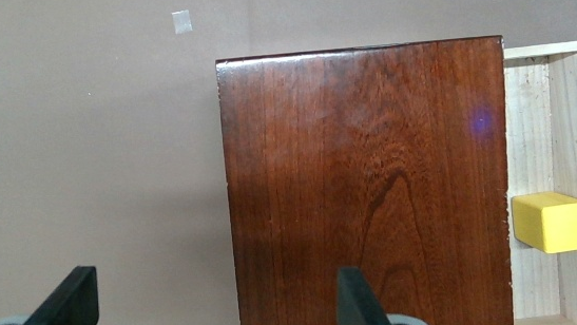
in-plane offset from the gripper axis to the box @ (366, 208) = 123 mm to the right / 29 mm down
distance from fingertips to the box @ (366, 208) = 242 mm
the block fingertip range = 415 mm
